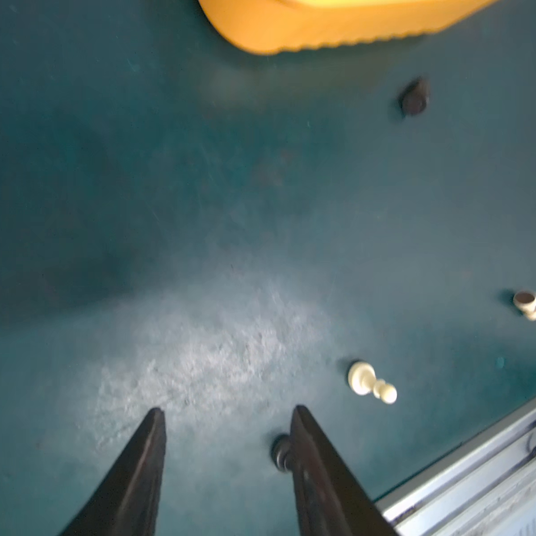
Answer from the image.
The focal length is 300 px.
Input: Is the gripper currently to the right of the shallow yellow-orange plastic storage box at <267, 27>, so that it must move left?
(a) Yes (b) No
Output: (b) No
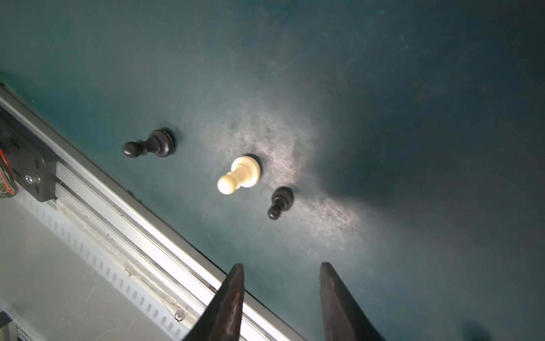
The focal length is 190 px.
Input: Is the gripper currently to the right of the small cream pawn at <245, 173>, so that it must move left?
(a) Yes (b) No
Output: (a) Yes
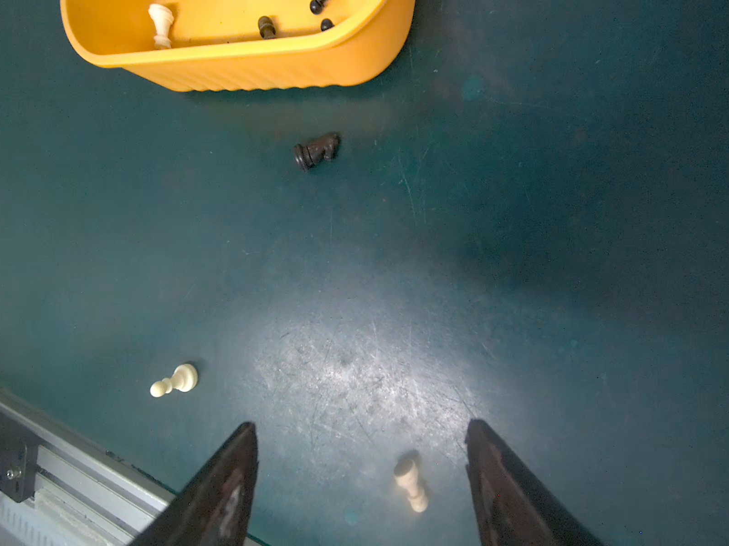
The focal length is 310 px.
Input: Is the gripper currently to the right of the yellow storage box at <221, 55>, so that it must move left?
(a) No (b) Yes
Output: (b) Yes
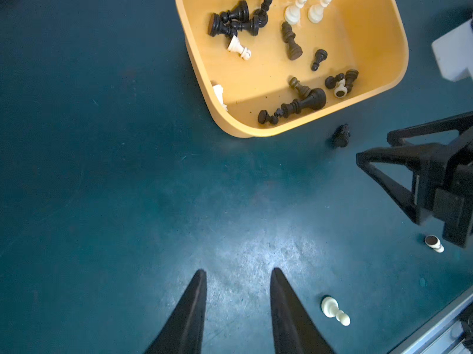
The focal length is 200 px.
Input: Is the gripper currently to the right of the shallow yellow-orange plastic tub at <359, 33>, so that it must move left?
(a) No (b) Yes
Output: (a) No
